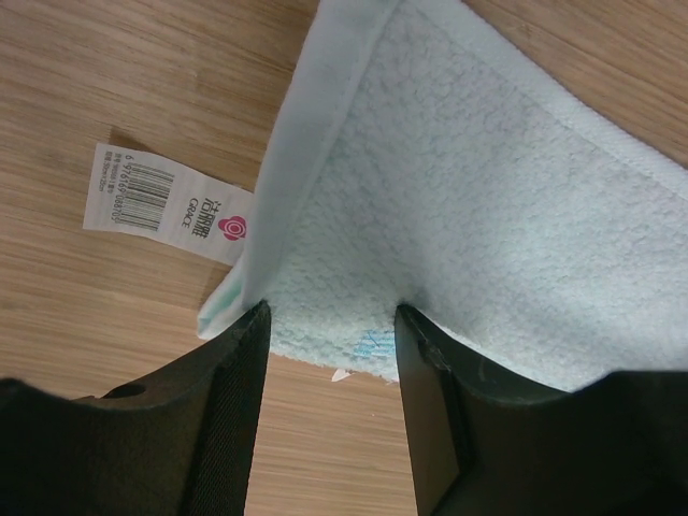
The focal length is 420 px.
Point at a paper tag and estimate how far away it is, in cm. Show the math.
Pixel: (144, 194)
Edges: (90, 184), (245, 222)
Apparent span = sqrt((245 - 90)^2 + (222 - 184)^2) = 160 px
Actual span ≈ 4.3 cm
Distance from the camera = focal length * actual span / apparent span = 420 * 4.3 / 160 = 11.3 cm
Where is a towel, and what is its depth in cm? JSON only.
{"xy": [438, 180], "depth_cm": 11.4}
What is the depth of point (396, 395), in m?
0.197
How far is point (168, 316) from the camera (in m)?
0.154
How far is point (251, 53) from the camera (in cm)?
9.4
